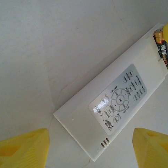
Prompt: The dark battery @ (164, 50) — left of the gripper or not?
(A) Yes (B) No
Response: B

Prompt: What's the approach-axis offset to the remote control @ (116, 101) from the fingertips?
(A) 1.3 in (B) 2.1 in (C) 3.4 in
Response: A

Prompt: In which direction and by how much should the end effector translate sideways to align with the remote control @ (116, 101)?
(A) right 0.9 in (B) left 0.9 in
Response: A

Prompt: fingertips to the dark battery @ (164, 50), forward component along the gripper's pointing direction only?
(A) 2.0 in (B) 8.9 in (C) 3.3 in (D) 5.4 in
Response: C

